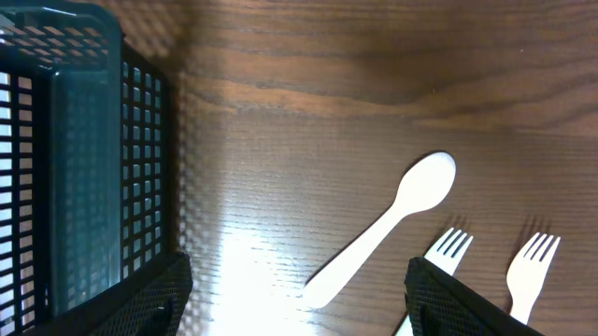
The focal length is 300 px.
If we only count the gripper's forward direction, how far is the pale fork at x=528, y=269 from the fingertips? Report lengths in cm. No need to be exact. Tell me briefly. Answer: The approach depth from the fingertips to the pale fork at x=528, y=269 is about 11 centimeters.
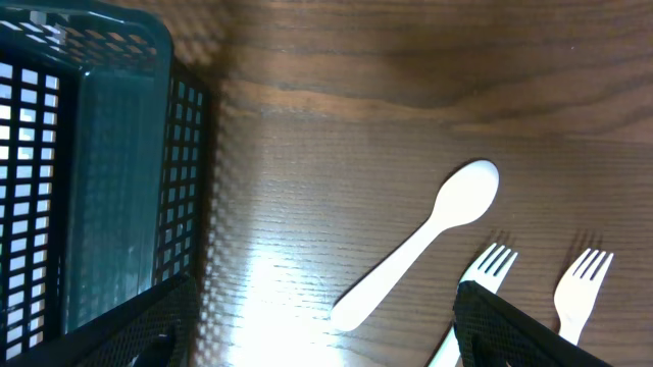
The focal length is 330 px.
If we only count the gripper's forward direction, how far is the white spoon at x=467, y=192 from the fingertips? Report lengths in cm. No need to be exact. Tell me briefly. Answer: The approach depth from the fingertips to the white spoon at x=467, y=192 is about 14 centimeters.
